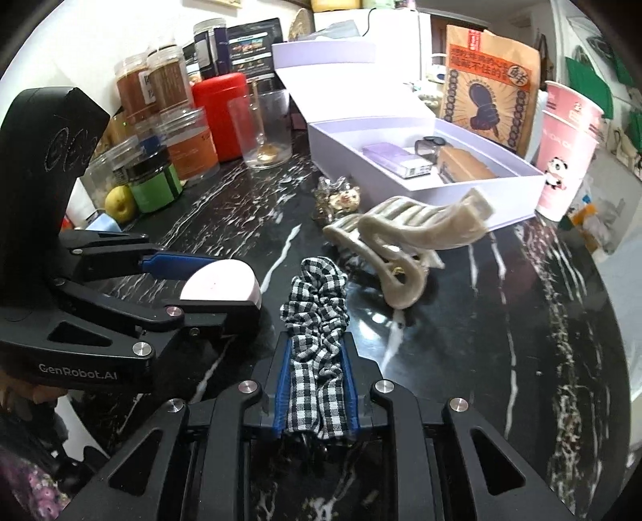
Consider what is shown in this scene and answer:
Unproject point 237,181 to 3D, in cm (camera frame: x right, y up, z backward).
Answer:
(-10.6, 12.4, -30.5)

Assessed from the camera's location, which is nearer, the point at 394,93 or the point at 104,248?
the point at 104,248

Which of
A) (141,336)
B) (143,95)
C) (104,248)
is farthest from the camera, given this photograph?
(143,95)

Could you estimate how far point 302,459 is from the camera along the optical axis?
0.096 m

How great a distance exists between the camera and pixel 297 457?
96 millimetres

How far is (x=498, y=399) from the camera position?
99mm

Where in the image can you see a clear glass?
(264, 128)

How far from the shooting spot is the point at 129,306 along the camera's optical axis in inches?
3.09

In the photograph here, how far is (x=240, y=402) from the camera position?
68 millimetres

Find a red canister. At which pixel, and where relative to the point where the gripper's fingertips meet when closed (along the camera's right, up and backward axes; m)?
[218, 114], offset (-0.152, 0.285, -0.176)

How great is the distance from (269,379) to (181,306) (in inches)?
2.00

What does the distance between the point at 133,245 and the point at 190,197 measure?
0.635ft

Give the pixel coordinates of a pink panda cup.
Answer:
[566, 148]

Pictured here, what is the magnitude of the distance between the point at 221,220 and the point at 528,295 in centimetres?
29.5

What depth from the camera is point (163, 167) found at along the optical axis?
0.255m

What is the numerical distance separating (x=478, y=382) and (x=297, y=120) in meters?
0.526

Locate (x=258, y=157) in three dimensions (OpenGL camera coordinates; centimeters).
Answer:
(-7.9, 15.9, -30.7)

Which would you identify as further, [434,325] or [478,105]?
[478,105]

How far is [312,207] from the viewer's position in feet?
0.786

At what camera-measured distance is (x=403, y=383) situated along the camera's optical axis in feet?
0.386

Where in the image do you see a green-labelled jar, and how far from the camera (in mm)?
(154, 188), 257 mm

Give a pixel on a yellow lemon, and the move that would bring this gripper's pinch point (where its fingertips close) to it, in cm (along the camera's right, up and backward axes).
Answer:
(120, 202), offset (-27.0, 13.4, -12.2)
